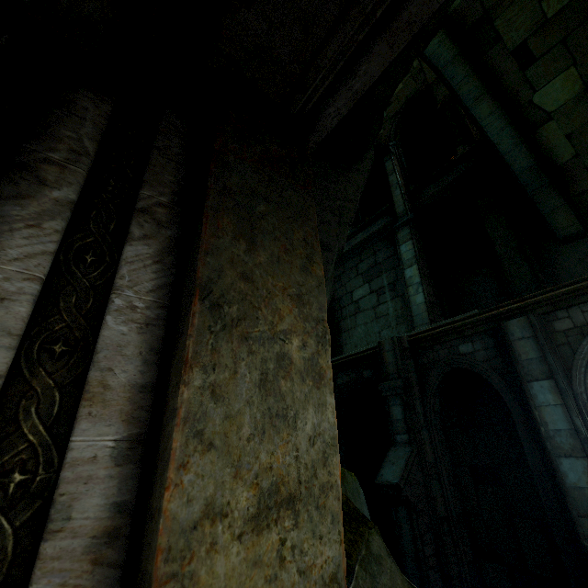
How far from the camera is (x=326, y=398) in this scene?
1.14 metres

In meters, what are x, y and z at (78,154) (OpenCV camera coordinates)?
(-0.86, -0.55, 1.17)

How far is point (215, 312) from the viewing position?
3.27 feet

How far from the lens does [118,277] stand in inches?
42.6

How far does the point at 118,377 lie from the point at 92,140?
99cm

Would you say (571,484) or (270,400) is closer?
(270,400)

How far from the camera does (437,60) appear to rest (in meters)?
6.99

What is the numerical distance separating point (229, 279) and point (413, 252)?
11.0m

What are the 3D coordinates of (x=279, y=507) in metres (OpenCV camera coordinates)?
(-0.04, 0.64, 0.88)

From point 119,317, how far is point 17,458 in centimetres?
45

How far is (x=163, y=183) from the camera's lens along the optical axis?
1.36 metres

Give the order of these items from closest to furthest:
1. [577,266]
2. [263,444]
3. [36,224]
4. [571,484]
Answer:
[263,444] < [36,224] < [571,484] < [577,266]

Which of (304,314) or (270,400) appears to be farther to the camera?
(304,314)

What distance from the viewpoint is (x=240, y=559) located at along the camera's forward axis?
771 mm

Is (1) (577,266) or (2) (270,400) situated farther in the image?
(1) (577,266)

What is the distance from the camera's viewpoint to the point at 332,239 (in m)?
3.29

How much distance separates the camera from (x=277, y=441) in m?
0.95

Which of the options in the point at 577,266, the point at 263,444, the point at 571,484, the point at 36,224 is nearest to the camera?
the point at 263,444

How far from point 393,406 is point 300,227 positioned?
23.8ft

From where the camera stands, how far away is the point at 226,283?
3.51ft

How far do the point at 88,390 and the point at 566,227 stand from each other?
36.3ft

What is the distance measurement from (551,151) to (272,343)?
1040 centimetres

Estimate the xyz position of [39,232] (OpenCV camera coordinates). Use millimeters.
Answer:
(-853, -204, 983)
